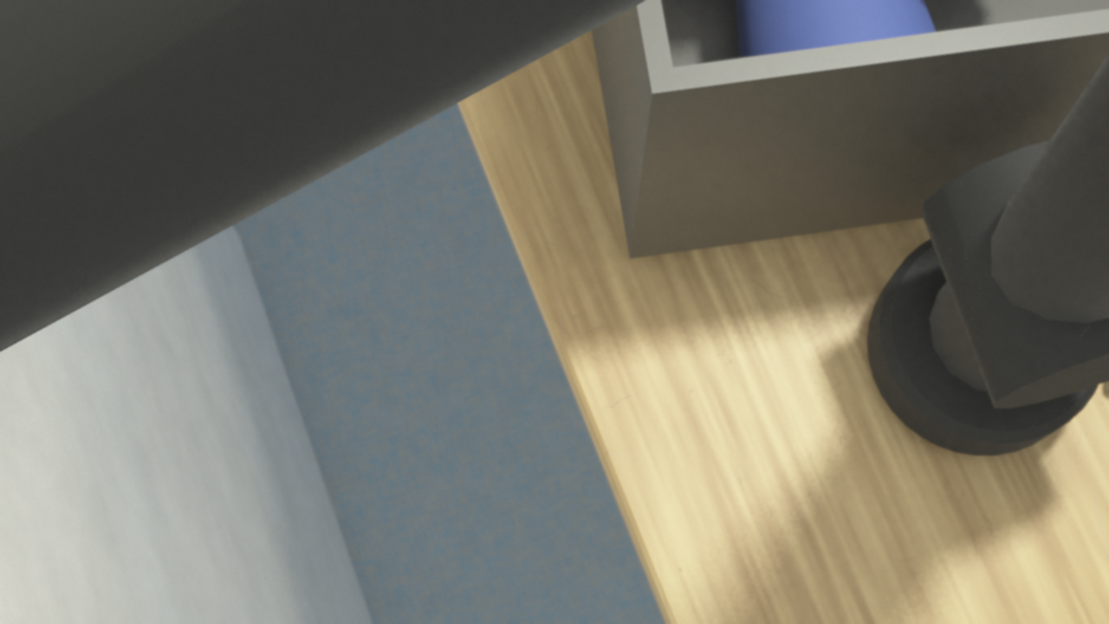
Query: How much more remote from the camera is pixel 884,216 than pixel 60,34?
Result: approximately 471 millimeters
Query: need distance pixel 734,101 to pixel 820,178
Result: approximately 97 millimeters
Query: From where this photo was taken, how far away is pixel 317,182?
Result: approximately 1645 millimeters
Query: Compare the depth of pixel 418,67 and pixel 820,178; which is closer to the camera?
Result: pixel 418,67
